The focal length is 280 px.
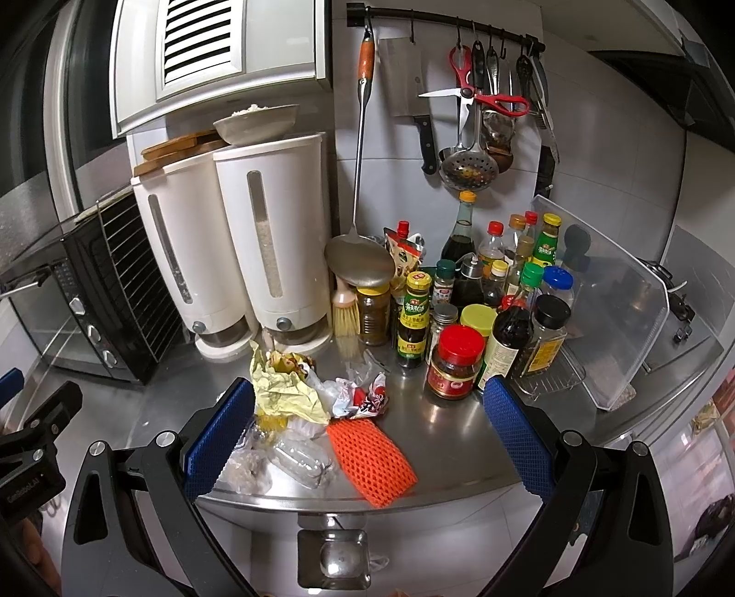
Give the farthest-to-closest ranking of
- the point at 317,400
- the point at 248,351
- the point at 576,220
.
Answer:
the point at 248,351 > the point at 576,220 > the point at 317,400

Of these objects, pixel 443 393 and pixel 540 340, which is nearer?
pixel 540 340

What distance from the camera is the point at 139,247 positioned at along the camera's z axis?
41.6 centimetres

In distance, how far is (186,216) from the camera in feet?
1.152

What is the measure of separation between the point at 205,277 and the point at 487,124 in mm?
571

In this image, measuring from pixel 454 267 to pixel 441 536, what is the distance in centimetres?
99.3

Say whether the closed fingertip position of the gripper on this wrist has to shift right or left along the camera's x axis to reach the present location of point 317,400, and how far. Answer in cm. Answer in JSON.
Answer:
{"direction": "left", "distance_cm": 6.7}

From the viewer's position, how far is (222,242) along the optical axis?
1.404 feet

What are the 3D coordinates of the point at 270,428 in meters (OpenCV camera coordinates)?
(-0.151, 0.200, 0.394)

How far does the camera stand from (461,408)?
1.412 feet

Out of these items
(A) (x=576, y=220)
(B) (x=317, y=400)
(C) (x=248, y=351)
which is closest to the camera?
(B) (x=317, y=400)

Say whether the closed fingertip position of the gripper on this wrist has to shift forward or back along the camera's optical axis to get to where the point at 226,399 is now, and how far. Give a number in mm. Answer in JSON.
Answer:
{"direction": "back", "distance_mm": 41}

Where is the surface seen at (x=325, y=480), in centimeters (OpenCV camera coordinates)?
(-5.8, 25.3, 33.8)

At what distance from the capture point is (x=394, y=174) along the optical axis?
1.674ft

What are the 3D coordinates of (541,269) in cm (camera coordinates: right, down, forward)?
(22.7, -4.1, 31.5)

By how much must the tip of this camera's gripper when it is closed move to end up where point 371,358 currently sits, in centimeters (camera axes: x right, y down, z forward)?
(0.8, 6.1, 34.4)

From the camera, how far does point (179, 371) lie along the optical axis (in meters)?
0.488

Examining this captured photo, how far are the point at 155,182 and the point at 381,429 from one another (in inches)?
20.04

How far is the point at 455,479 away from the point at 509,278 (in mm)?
374

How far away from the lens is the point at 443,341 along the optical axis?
408 millimetres

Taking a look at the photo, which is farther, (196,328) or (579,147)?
(579,147)

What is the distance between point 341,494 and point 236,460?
16.9 centimetres

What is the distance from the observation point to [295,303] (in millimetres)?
461

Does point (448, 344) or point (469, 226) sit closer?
point (448, 344)

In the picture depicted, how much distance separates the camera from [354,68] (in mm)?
376

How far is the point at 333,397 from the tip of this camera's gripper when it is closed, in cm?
29.9

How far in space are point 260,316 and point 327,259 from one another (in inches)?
6.30
